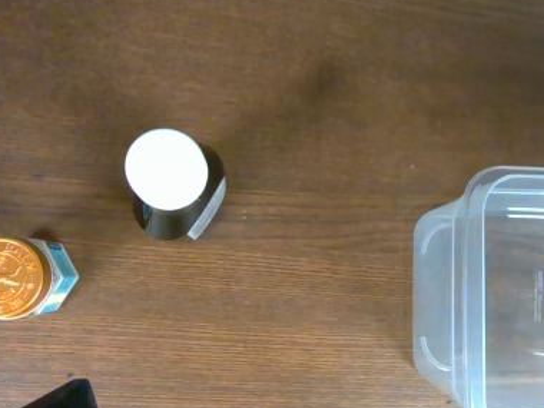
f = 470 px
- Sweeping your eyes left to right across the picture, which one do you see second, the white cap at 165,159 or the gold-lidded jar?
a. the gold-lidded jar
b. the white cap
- b
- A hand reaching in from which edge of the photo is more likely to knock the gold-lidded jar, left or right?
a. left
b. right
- a
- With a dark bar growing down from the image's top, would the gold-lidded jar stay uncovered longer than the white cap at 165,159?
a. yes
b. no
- a
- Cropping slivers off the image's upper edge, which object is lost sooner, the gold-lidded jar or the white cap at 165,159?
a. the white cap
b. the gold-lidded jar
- a
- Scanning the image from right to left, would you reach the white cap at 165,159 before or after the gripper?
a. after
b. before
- a
